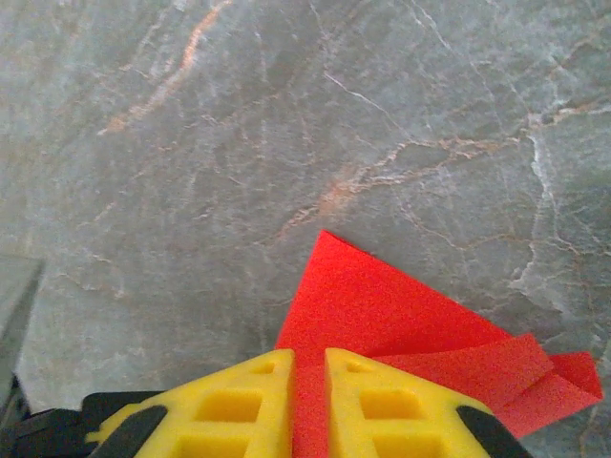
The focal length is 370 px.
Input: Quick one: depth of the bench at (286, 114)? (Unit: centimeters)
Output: 14.4 cm
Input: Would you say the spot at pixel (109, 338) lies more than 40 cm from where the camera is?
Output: No
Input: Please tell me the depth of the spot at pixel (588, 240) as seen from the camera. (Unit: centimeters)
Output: 8.8 cm
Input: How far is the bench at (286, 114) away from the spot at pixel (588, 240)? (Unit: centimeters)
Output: 10.5 cm
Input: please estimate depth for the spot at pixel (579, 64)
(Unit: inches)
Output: 3.5 in
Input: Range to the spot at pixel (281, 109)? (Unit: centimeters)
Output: 14.6 cm
